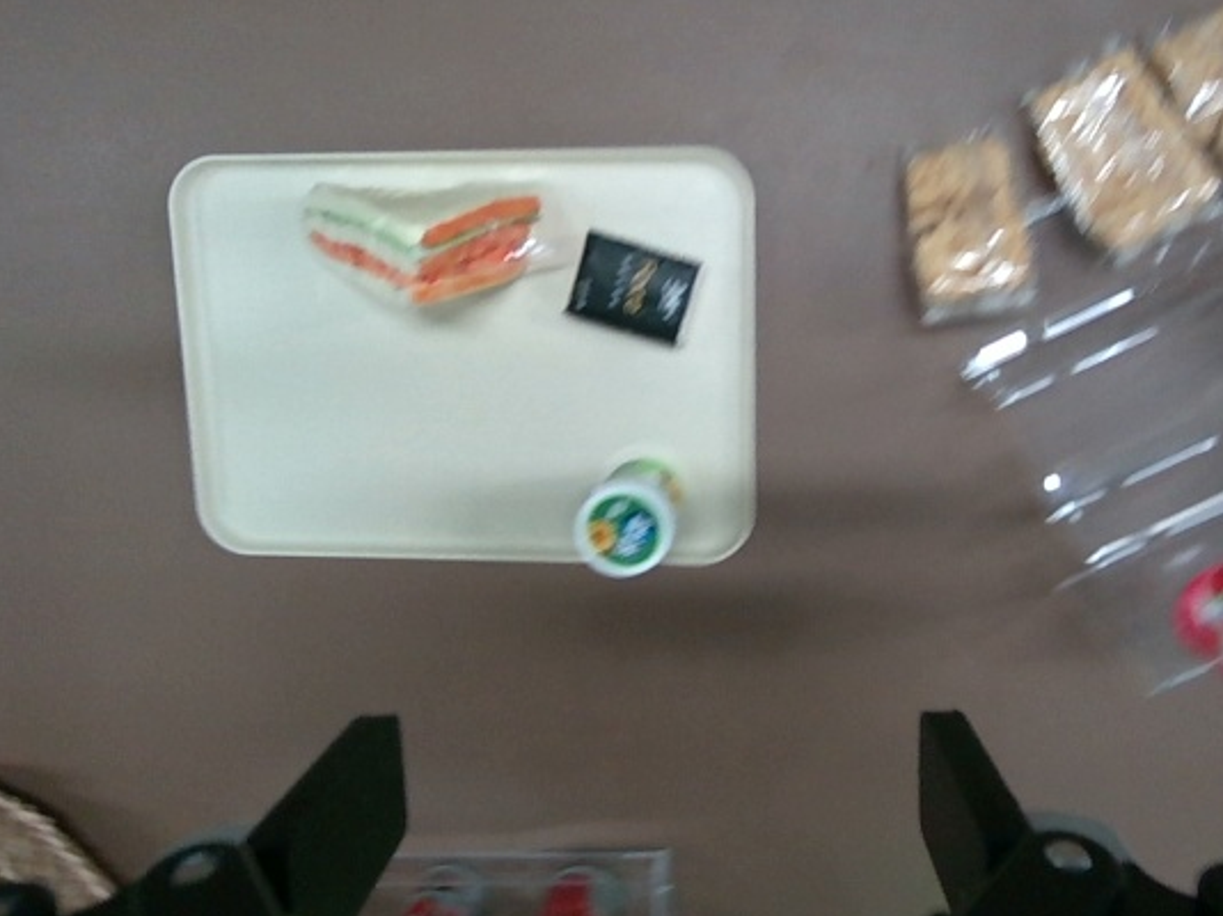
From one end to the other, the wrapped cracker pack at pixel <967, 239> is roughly 4.2 inches.
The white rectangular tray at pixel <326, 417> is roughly 10.5 inches across.
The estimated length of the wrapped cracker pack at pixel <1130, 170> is 4.2 inches.
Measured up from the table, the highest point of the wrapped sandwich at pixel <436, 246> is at 3.9 inches.
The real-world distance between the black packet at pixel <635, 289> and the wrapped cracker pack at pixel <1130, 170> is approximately 11.6 inches.
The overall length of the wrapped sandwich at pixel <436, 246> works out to 5.8 inches.
